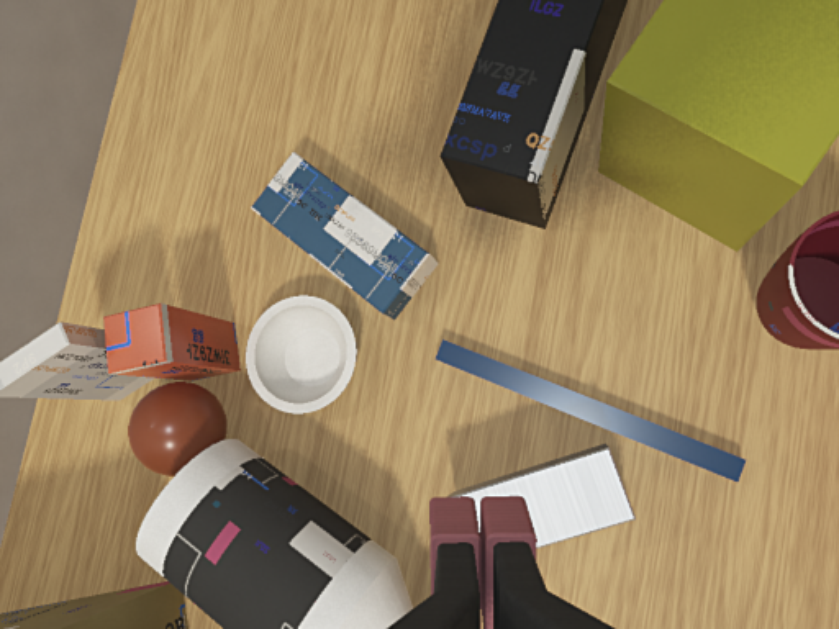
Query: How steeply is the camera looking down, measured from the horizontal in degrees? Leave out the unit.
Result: 74
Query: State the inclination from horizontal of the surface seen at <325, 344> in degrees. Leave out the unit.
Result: 1
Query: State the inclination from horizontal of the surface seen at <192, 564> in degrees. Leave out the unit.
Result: 14
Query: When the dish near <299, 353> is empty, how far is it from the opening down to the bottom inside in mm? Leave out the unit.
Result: 15
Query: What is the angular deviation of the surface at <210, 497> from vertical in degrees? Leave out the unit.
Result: 58
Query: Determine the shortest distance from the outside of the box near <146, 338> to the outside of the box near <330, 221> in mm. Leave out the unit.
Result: 51
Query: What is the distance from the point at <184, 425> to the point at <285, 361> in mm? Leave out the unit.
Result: 55
